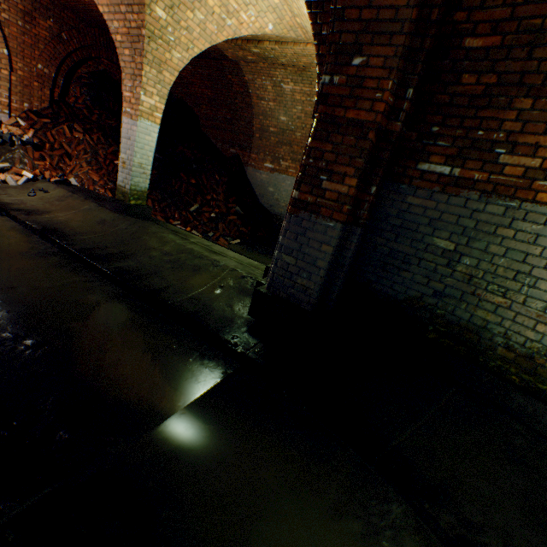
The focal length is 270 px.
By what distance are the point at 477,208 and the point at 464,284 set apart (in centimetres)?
79

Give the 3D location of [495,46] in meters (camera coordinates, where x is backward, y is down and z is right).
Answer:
(-2.50, -2.07, 2.03)

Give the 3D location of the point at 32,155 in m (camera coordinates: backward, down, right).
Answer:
(-7.20, -3.12, -6.33)

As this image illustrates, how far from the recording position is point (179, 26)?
15.5ft

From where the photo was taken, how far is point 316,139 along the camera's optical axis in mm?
2984

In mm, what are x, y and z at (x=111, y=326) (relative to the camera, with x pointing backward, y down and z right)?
(-2908, 559, -1722)

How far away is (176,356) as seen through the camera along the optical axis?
274 centimetres

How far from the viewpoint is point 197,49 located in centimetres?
521

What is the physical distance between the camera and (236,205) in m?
9.05

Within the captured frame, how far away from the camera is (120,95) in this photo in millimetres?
9500

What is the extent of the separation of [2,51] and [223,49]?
5433 millimetres

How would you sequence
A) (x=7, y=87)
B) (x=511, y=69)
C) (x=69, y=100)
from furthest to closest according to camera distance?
(x=69, y=100) > (x=7, y=87) > (x=511, y=69)

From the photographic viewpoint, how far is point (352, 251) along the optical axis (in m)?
3.31

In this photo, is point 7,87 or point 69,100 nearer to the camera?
point 7,87

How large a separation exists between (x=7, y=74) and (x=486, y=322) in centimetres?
1141

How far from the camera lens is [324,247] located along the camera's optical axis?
310 centimetres

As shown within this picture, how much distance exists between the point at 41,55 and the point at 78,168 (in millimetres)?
3130

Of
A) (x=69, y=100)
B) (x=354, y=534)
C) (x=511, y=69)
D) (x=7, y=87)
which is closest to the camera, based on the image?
(x=354, y=534)

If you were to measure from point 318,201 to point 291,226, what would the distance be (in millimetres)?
420

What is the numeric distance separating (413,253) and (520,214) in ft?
3.28

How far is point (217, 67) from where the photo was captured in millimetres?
8312

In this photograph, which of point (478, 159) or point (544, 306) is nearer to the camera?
point (544, 306)

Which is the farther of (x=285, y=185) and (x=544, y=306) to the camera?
(x=285, y=185)
